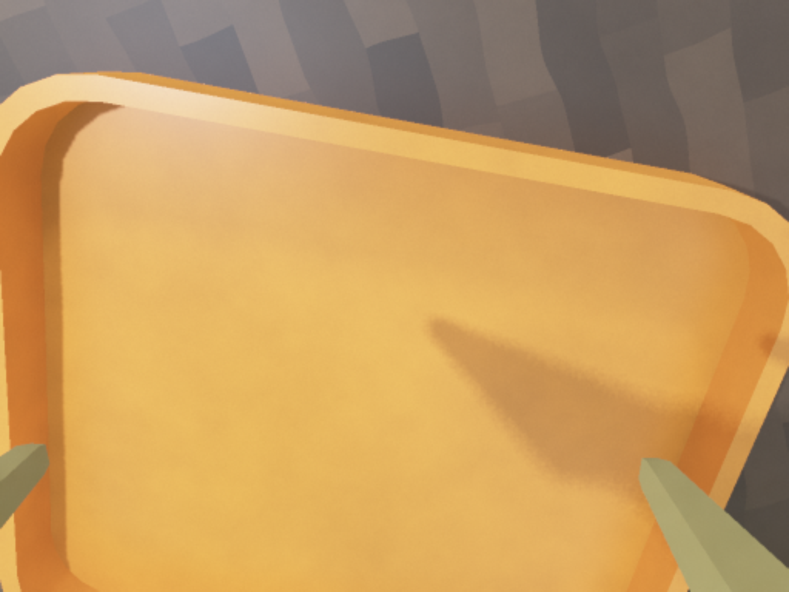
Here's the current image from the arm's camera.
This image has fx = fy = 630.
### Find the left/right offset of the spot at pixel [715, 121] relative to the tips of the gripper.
110 millimetres to the right

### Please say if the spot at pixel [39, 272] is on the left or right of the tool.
Left

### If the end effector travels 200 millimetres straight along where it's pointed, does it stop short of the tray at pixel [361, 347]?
No

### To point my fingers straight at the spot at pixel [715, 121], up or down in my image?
Up

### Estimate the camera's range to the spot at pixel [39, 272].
229 millimetres

